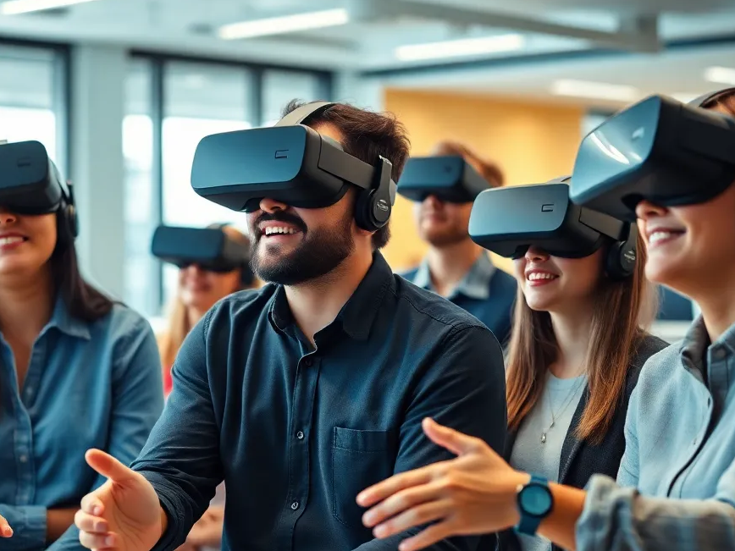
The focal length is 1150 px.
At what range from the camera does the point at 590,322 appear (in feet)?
6.87

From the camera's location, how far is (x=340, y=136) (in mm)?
1899

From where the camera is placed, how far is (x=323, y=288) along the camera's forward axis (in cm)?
186

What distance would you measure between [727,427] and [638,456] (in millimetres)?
221

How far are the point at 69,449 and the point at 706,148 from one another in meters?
1.41

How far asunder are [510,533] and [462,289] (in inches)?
65.2

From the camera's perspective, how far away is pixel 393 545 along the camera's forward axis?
1.63m

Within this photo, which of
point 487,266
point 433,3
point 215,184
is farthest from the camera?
point 433,3

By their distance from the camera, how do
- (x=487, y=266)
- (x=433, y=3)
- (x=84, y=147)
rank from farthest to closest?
(x=84, y=147) > (x=433, y=3) > (x=487, y=266)

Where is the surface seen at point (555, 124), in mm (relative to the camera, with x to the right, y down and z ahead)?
(2247, -1797, 13753)

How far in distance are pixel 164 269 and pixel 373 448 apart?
8.81m

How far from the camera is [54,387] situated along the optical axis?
88.7 inches

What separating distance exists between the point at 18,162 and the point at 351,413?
80cm

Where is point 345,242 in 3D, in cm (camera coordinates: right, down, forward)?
(-4, -5, 185)

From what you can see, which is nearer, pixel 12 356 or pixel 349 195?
pixel 349 195

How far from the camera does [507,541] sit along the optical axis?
1.93 metres

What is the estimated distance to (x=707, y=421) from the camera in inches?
52.4

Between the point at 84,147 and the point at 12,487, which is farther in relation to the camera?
the point at 84,147

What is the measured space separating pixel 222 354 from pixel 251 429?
145mm

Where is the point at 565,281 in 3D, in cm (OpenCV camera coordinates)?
(36, 1, 207)

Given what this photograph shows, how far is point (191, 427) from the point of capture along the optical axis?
72.3 inches

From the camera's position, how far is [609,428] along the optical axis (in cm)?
190

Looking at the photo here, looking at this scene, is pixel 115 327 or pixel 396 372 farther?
pixel 115 327
